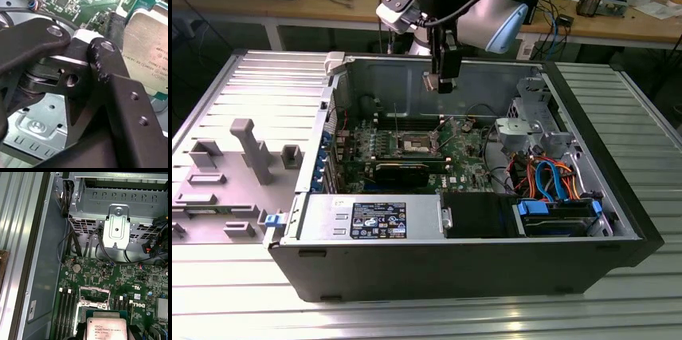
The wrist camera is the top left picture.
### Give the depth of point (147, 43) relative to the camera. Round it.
14 cm

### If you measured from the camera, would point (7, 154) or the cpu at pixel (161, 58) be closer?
the cpu at pixel (161, 58)

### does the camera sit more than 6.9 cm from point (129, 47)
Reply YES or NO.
YES

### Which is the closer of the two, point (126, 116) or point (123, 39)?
point (126, 116)

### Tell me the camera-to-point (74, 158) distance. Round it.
7 cm

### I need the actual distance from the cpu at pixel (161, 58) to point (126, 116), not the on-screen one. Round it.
7 cm

